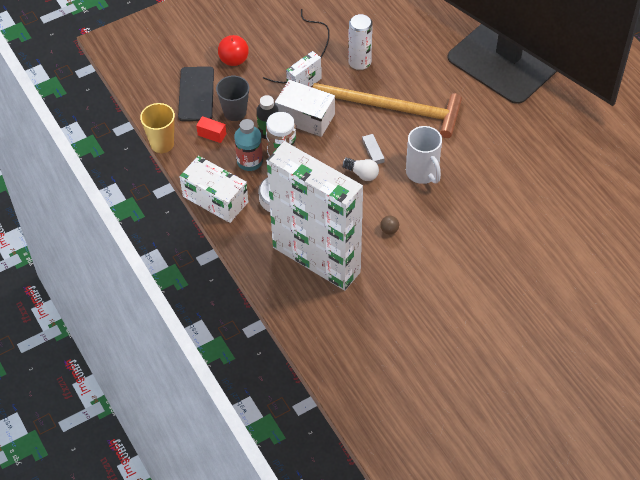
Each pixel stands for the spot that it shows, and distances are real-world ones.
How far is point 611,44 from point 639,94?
0.284 metres

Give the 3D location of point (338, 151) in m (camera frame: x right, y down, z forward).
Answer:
(0.041, -0.195, 2.836)

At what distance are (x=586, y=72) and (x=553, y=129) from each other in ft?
0.498

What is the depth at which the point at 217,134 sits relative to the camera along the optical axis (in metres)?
2.830

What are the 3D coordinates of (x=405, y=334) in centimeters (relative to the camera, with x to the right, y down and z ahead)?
(17.1, 18.9, 257.2)

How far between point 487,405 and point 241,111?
870mm

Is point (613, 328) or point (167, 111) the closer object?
point (613, 328)

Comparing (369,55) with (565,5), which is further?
(369,55)

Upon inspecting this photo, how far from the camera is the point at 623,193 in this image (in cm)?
276.3

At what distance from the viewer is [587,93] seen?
2923 mm

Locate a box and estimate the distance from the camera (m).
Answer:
(305,70), 2.882 m

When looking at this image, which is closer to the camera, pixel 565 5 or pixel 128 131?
pixel 565 5

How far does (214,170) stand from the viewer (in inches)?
106.93

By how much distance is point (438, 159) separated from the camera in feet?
8.993

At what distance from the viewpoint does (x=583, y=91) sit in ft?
9.601

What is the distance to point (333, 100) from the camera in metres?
2.845

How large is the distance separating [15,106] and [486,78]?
3.571ft

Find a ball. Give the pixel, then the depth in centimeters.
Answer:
(389,225), 267.9 centimeters

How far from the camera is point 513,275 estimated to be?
264.8 centimetres
